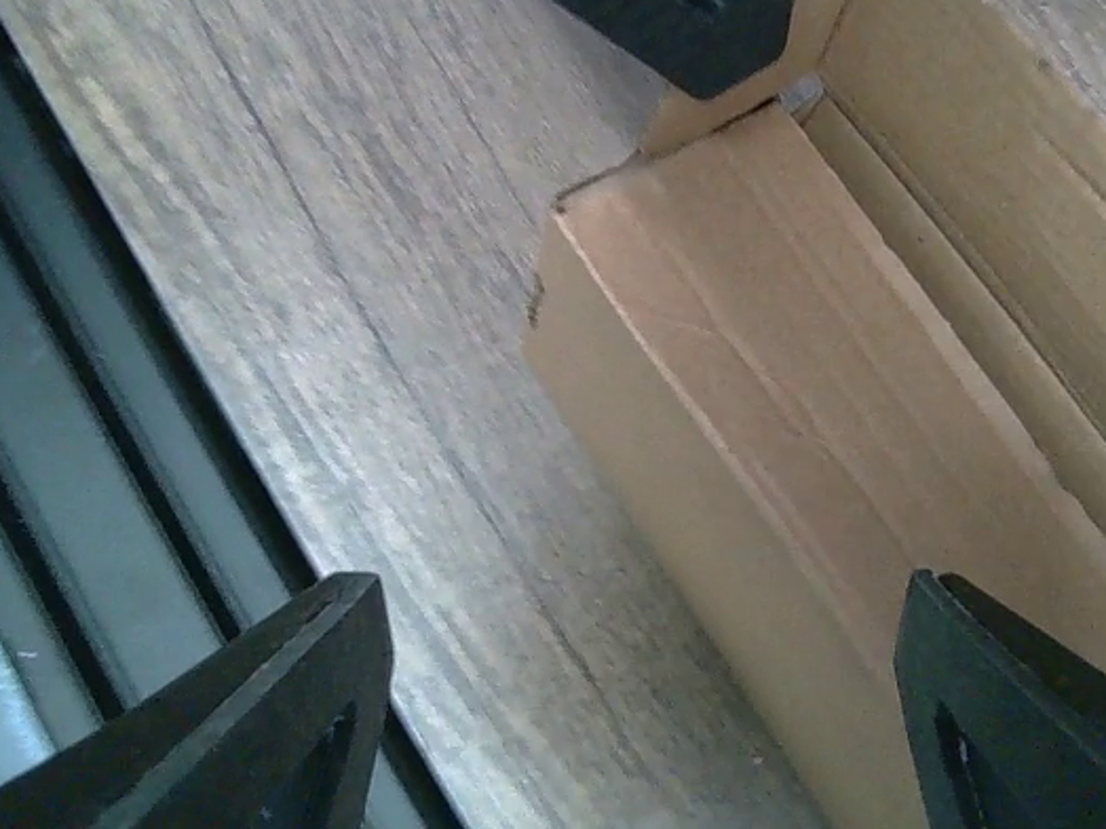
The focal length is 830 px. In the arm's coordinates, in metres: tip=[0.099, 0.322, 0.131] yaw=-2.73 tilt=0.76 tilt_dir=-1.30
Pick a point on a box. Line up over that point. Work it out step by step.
Box: at (876, 332)
Where the gripper would land: (584, 606)
Gap right in the image ≈ 0.042 m
Gap up in the image ≈ 0.045 m
Image right, in the arm's axes = (cos(yaw), sin(yaw)) = (cos(-2.73), sin(-2.73)) = (-0.916, -0.400)
Image up, in the arm's axes = (-sin(yaw), cos(yaw)) = (0.400, -0.916)
Move = gap right · image right + gap up · image up = 0.042 · (-0.916, -0.400) + 0.045 · (0.400, -0.916) = (-0.020, -0.058) m
Goal = tip + move = (0.099, 0.322) + (-0.020, -0.058) = (0.079, 0.264) m
Distance to move = √((-0.020)² + (-0.058)²) = 0.061 m
Lined up to begin with (within 0.02 m)? 0.061 ≥ 0.02, so no
